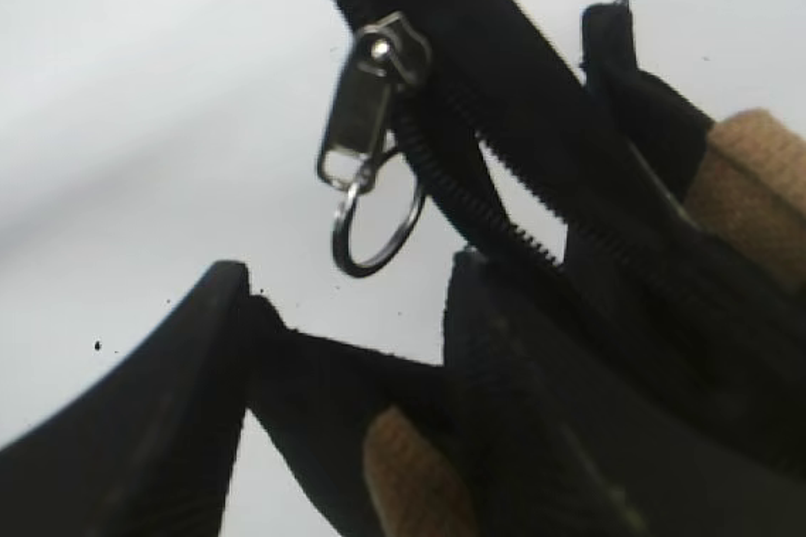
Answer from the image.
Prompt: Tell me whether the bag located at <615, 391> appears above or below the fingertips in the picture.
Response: below

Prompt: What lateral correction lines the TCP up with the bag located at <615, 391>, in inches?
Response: 1.2 in right

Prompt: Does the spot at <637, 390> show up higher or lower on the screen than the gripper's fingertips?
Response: lower

